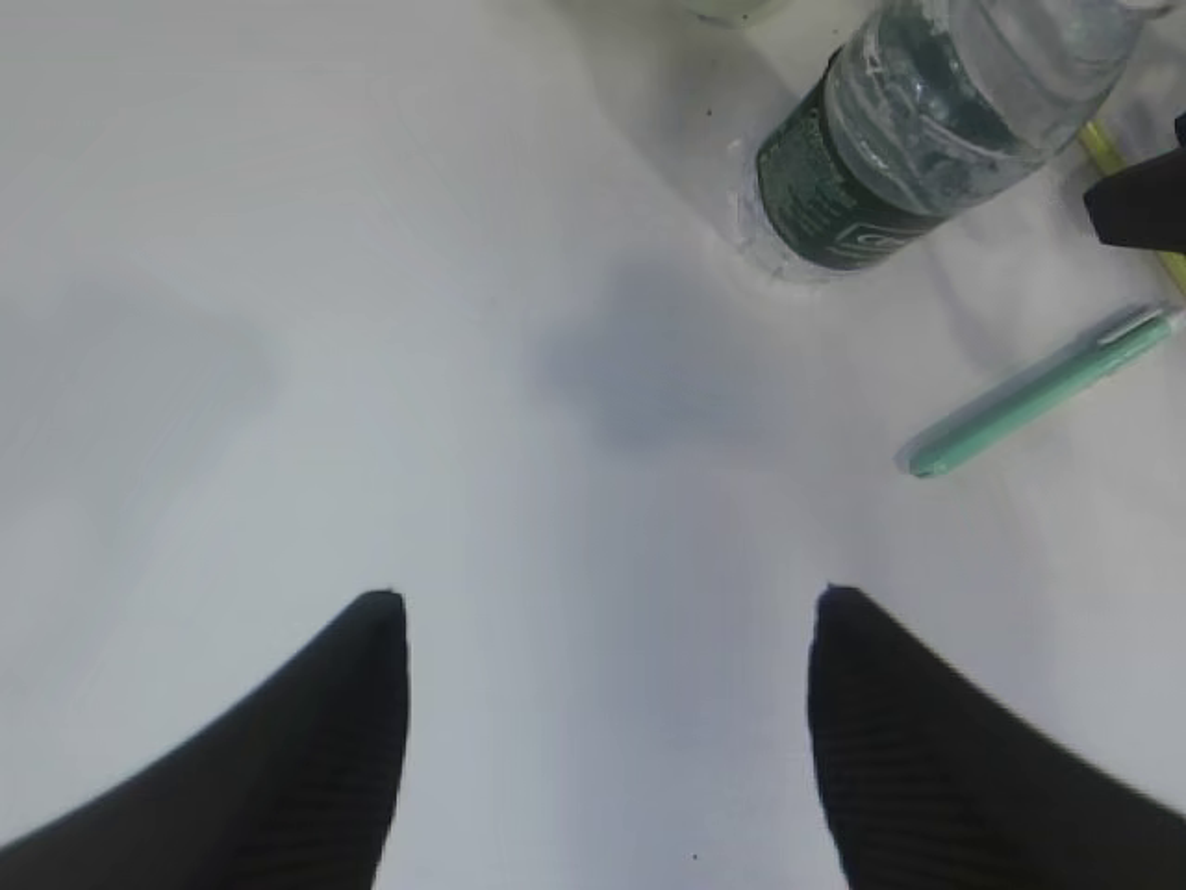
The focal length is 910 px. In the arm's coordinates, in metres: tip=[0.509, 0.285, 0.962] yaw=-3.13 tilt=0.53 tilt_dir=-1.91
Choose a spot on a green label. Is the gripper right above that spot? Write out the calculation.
Green label: pixel (821, 208)
Spot straight below the gripper: (493, 580)
Offset right in the image ≈ 0.092 m
Offset up in the image ≈ 0.114 m
Image right, in the arm's axes = (cos(yaw), sin(yaw)) = (cos(-3.13), sin(-3.13)) = (-1.000, -0.012)
Image up, in the arm's axes = (-sin(yaw), cos(yaw)) = (0.012, -1.000)
Move = offset right × image right + offset up × image up = 0.092 × (-1.000, -0.012) + 0.114 × (0.012, -1.000) = (-0.091, -0.115) m
Target = tip + move = (0.509, 0.285) + (-0.091, -0.115) = (0.418, 0.170) m
Distance to move = √((-0.091)² + (-0.115)²) = 0.147 m
Lined up (within 0.02 m)? 0.147 ≥ 0.02, so no
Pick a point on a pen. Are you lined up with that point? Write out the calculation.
Pen: pixel (1118, 347)
Spot straight below the gripper: (493, 580)
Offset right in the image ≈ 0.232 m
Offset up in the image ≈ 0.086 m
Image right, in the arm's axes = (cos(yaw), sin(yaw)) = (cos(-3.13), sin(-3.13)) = (-1.000, -0.012)
Image up, in the arm's axes = (-sin(yaw), cos(yaw)) = (0.012, -1.000)
Move = offset right × image right + offset up × image up = 0.232 × (-1.000, -0.012) + 0.086 × (0.012, -1.000) = (-0.231, -0.089) m
Target = tip + move = (0.509, 0.285) + (-0.231, -0.089) = (0.278, 0.196) m
Distance to move = √((-0.231)² + (-0.089)²) = 0.248 m
Lined up (within 0.02 m)? 0.248 ≥ 0.02, so no
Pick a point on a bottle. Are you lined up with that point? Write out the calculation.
Bottle: pixel (949, 97)
Spot straight below the gripper: (493, 580)
Offset right in the image ≈ 0.098 m
Offset up in the image ≈ 0.121 m
Image right, in the arm's axes = (cos(yaw), sin(yaw)) = (cos(-3.13), sin(-3.13)) = (-1.000, -0.012)
Image up, in the arm's axes = (-sin(yaw), cos(yaw)) = (0.012, -1.000)
Move = offset right × image right + offset up × image up = 0.098 × (-1.000, -0.012) + 0.121 × (0.012, -1.000) = (-0.097, -0.122) m
Target = tip + move = (0.509, 0.285) + (-0.097, -0.122) = (0.412, 0.163) m
Distance to move = √((-0.097)² + (-0.122)²) = 0.156 m
Lined up (within 0.02 m)? 0.156 ≥ 0.02, so no
